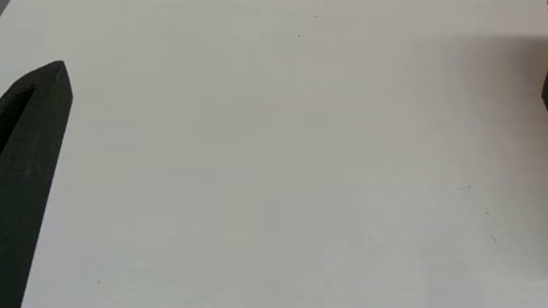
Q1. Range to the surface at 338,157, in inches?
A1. 14.6 inches

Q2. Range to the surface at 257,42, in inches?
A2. 17.2 inches

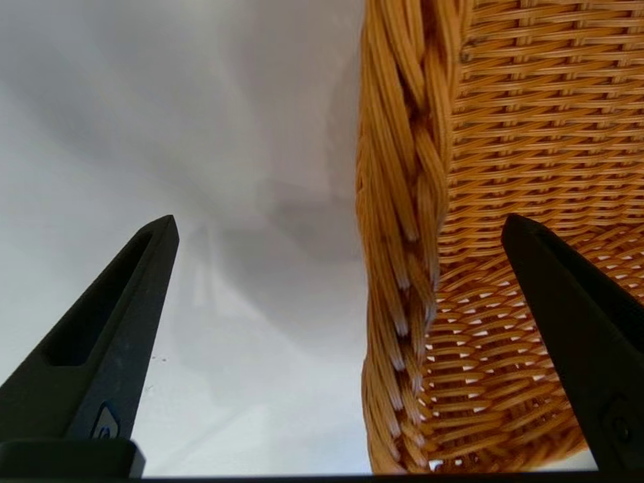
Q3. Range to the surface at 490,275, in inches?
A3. 7.6 inches

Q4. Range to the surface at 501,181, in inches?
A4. 7.1 inches

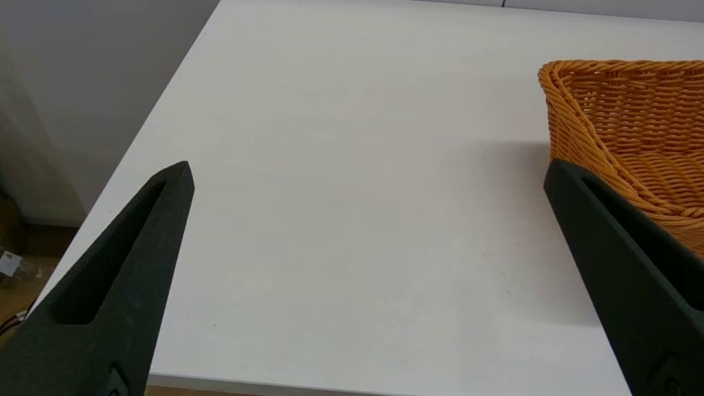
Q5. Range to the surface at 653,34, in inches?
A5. 26.4 inches

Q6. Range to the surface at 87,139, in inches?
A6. 36.7 inches

